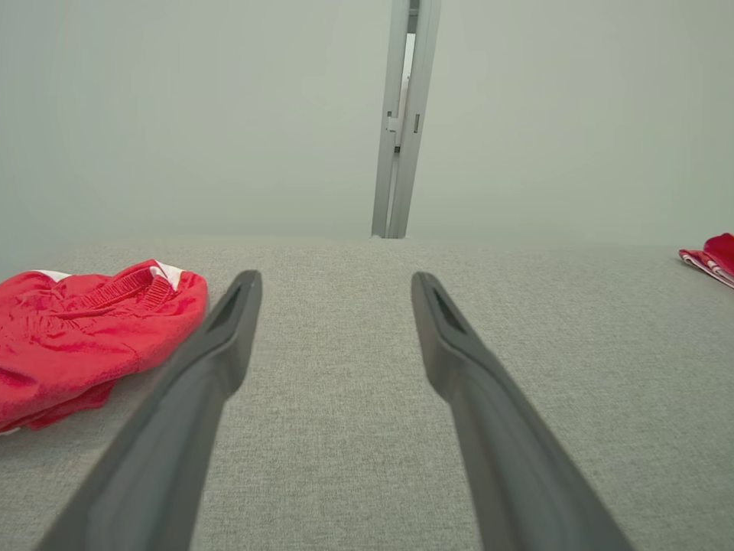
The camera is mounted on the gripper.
From the lens, the point at (192, 233) is about 79.2cm away.
The depth of the point at (394, 529) is 20.2cm.
The distance from the camera to the point at (56, 287) is 30.8cm.
Comparing the point at (105, 295) with the point at (18, 255), the nearer to the camera is the point at (105, 295).
